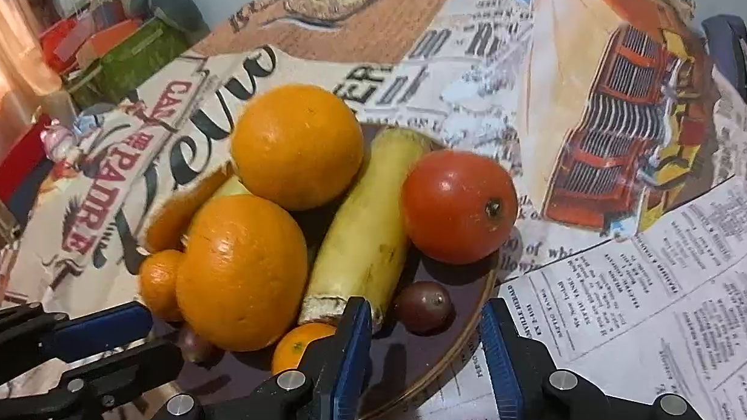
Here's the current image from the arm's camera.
If the dark brown round plate @ (405,363) were picked up and set down at the printed newspaper-style cloth @ (668,259), it would have traveled across the image to the right.
If the robot picked up the printed newspaper-style cloth @ (668,259), it would carry it to the red tomato @ (459,202) by moving it to the left in the frame.
Toward the printed newspaper-style cloth @ (668,259), the dark brown round plate @ (405,363) must move in the image in this vertical direction: up.
Vertical direction in the photo, the red tomato @ (459,202) to the dark brown round plate @ (405,363): down.
